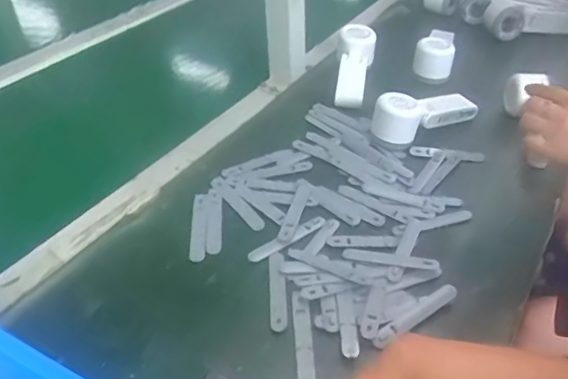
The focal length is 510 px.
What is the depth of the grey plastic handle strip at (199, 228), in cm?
54.2
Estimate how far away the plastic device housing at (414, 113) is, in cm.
67.2
